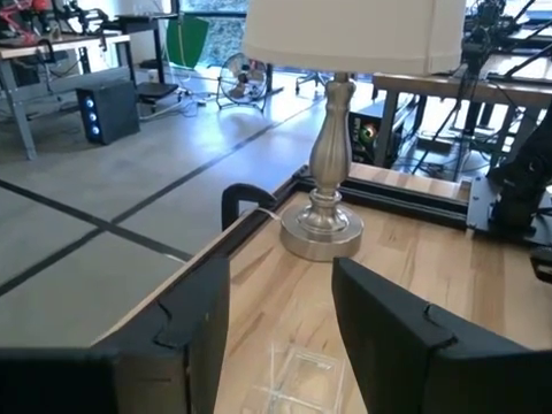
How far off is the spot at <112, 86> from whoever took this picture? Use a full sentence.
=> The range from the camera to the spot at <112, 86> is 3.21 meters.
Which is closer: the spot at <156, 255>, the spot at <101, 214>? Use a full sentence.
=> Between the spot at <156, 255> and the spot at <101, 214>, the one closer to the camera is the spot at <156, 255>.
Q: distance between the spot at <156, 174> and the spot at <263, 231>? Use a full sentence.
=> As the crow flies, the spot at <156, 174> to the spot at <263, 231> is 2.38 meters.
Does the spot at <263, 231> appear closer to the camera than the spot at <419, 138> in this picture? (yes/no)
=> Yes.
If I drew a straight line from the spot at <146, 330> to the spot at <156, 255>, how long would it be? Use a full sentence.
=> The spot at <146, 330> and the spot at <156, 255> are 1.98 meters apart.
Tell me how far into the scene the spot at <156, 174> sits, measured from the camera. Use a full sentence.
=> The estimated depth of the spot at <156, 174> from the camera is 2.81 meters.
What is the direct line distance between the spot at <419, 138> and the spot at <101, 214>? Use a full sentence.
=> The distance from the spot at <419, 138> to the spot at <101, 214> is 2.26 meters.
